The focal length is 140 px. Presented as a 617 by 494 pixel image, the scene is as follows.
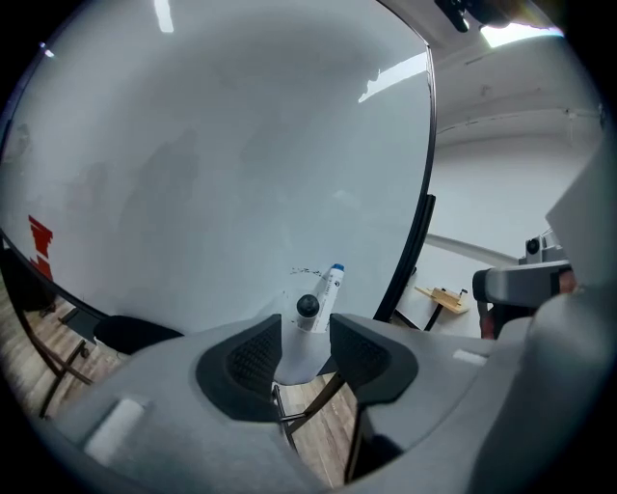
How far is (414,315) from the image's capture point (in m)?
1.841

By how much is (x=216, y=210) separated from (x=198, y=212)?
0.018 meters

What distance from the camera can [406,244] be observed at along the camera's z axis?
0.232 metres

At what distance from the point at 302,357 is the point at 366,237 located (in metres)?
0.180

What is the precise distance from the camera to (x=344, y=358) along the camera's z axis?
0.076 metres

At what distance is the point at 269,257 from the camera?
154 mm

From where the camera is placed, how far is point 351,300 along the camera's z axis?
21.7cm

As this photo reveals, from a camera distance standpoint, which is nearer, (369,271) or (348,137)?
(348,137)

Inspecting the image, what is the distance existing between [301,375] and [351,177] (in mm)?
264

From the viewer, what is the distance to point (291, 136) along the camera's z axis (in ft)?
0.421

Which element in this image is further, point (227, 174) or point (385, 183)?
point (385, 183)

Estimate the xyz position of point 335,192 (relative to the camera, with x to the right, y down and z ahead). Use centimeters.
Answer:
(3.1, -6.1, 16.1)

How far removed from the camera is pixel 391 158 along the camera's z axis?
0.178 m

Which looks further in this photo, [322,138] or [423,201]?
[423,201]

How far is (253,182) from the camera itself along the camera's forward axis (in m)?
0.129

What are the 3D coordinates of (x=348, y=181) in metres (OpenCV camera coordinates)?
(0.049, -0.076, 0.164)

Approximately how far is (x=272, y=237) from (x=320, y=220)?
0.057m

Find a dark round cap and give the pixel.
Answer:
(308, 306)
